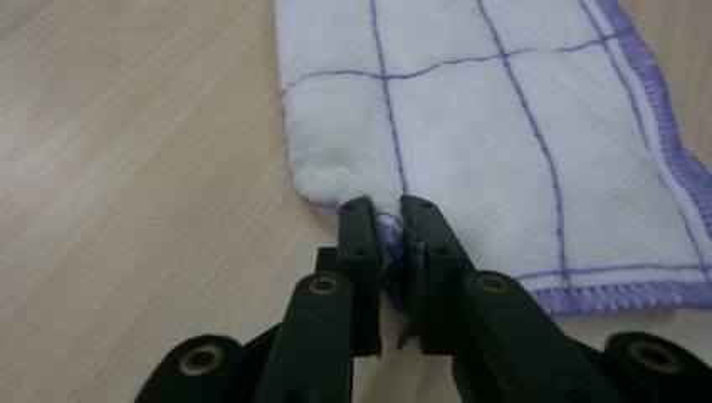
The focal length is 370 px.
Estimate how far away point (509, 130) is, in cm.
11.3
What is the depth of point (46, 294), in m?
0.120
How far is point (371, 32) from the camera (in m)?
0.152
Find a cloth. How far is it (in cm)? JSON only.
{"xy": [482, 104], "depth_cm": 12.1}
